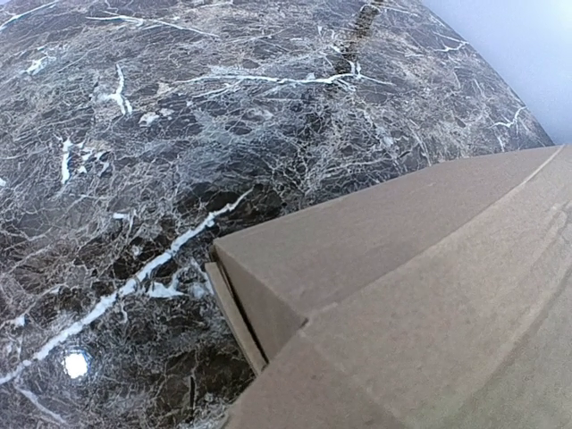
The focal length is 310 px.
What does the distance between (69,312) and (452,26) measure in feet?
2.470

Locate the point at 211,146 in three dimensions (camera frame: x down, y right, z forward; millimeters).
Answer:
(-50, -48, 212)

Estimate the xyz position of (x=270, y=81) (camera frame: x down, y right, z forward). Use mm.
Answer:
(-120, -7, 257)

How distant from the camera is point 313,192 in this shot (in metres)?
0.214

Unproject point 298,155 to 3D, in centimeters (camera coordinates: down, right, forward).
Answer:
(-4.5, 1.5, 22.6)

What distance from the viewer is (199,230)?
183mm

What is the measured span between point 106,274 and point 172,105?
0.455 feet

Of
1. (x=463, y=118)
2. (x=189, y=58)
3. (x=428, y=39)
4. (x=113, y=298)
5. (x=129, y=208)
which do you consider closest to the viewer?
(x=113, y=298)

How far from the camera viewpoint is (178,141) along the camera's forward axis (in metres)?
0.208

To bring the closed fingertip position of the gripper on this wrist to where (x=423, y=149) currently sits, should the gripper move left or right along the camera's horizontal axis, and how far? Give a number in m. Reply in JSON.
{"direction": "right", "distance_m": 0.135}

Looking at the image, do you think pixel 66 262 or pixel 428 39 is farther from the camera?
pixel 428 39

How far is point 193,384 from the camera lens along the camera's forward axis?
14.3cm

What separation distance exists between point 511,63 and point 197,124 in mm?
635

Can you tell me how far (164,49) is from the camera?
0.251m

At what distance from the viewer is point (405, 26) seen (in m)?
0.404

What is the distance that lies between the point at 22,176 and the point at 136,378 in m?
0.162

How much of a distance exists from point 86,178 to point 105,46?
0.159 meters

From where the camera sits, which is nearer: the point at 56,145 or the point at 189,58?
the point at 56,145

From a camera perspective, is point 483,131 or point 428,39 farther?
point 428,39

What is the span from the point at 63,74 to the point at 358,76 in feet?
0.969

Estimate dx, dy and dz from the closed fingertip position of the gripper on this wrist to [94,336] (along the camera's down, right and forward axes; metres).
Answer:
(0.013, -0.105, 0.048)

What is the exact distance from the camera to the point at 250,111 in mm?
235

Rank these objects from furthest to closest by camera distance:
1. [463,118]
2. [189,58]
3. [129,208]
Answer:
[463,118], [189,58], [129,208]

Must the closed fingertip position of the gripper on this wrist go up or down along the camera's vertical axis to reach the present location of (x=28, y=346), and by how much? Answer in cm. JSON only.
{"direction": "down", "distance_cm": 2.2}

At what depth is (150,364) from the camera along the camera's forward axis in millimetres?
143

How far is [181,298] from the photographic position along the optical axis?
0.535ft

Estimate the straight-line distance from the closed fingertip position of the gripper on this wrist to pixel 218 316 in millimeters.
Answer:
80
